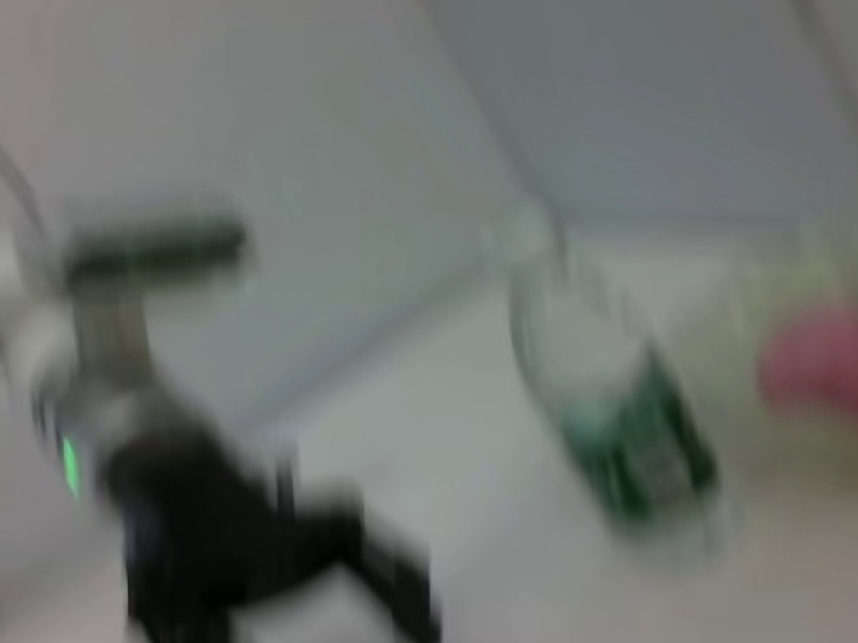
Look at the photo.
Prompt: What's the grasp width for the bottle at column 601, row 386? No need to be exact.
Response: 6 centimeters

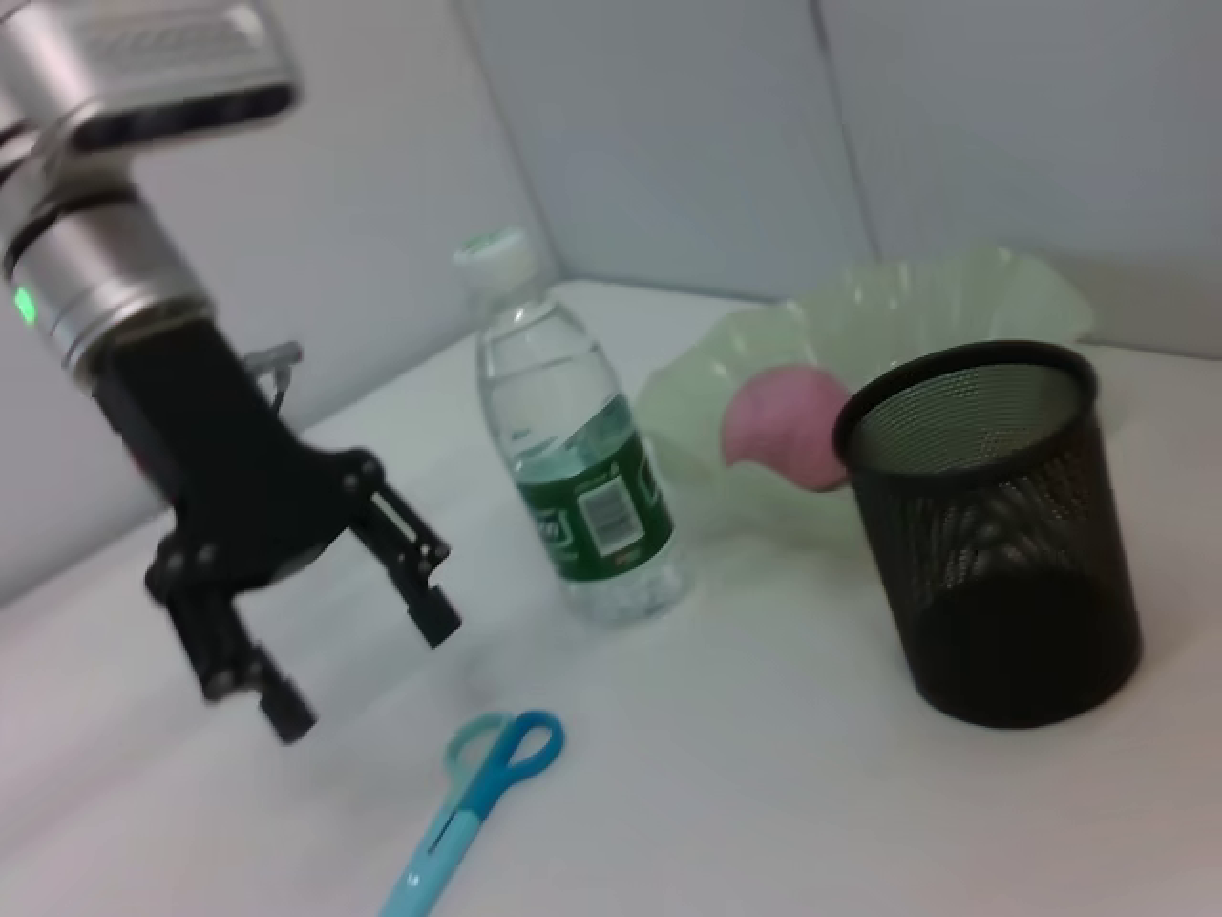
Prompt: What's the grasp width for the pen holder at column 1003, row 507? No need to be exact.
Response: 7 centimeters

